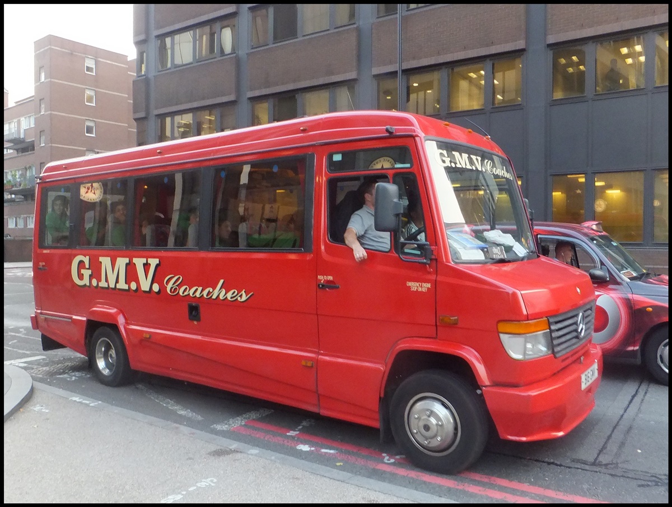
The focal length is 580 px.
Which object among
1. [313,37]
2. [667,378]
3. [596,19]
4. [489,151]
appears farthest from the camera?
[313,37]

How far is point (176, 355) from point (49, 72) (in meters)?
53.2

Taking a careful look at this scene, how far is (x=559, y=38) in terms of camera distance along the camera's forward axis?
595 inches

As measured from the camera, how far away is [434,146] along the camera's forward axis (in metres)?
4.73

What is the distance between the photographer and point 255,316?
5.66 meters

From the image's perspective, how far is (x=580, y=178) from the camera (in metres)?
15.2

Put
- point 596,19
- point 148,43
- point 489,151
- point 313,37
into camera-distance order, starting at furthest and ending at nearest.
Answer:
point 148,43 > point 313,37 > point 596,19 > point 489,151

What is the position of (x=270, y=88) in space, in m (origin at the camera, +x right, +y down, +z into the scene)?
(-2.31, -5.81, 20.55)

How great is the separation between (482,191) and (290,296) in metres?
1.96

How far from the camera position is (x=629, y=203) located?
14.6 m

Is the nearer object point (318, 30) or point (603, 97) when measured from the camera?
point (603, 97)

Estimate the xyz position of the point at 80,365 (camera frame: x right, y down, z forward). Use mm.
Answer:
(-3822, 1674, 8703)

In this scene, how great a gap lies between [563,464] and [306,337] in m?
2.36

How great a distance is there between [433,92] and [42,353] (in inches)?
502

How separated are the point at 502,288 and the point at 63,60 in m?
56.6

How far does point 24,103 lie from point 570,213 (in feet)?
191

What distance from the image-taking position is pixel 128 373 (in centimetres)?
733

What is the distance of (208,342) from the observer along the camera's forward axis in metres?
6.08

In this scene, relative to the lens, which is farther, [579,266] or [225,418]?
[579,266]

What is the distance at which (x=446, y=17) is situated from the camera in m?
16.6

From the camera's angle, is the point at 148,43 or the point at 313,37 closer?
the point at 313,37

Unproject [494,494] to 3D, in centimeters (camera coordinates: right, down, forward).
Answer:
(113, 172, 415)

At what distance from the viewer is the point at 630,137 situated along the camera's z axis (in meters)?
14.5
